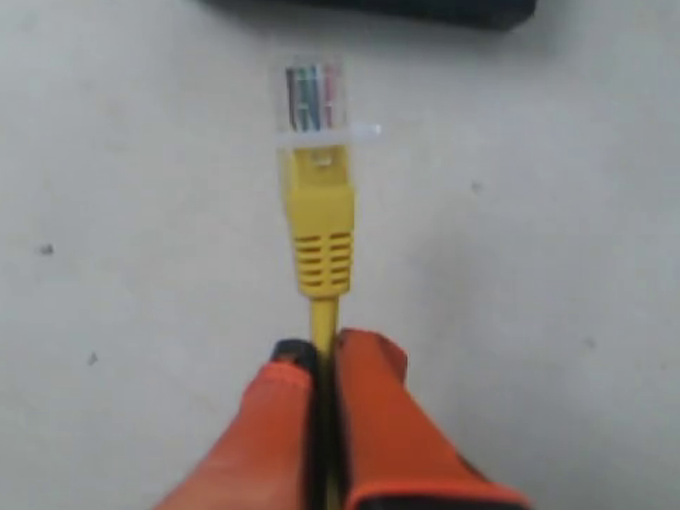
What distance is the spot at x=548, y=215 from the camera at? Approximately 17.5 centimeters.
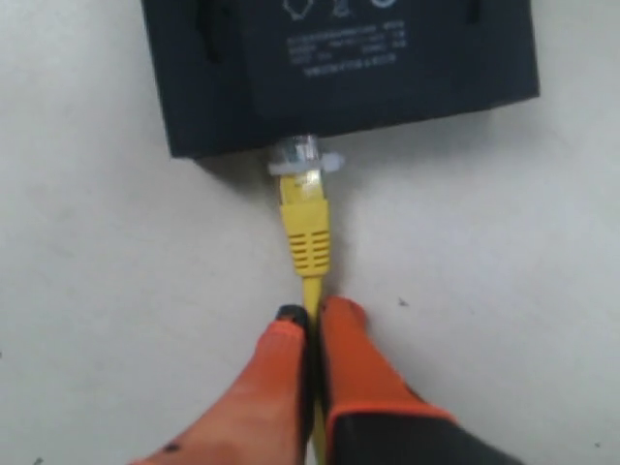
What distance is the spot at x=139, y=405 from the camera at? Approximately 13.0 centimeters.
